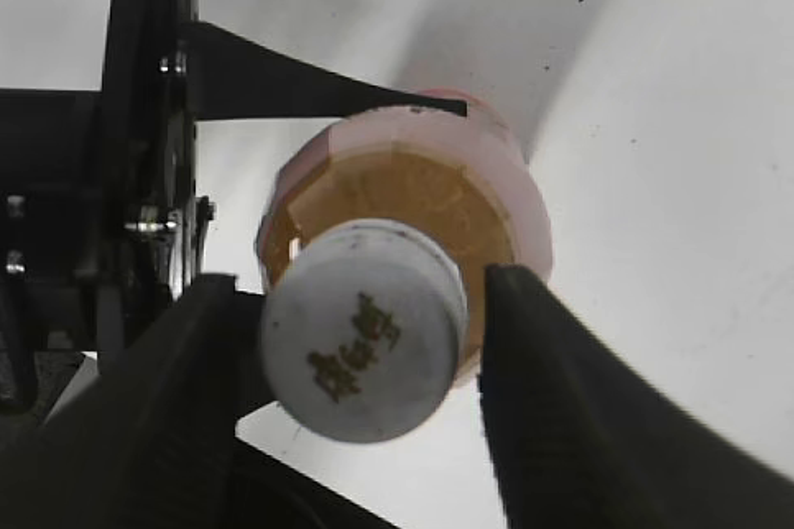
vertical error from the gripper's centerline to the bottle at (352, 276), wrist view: up 11 mm
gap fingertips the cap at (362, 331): 4 mm
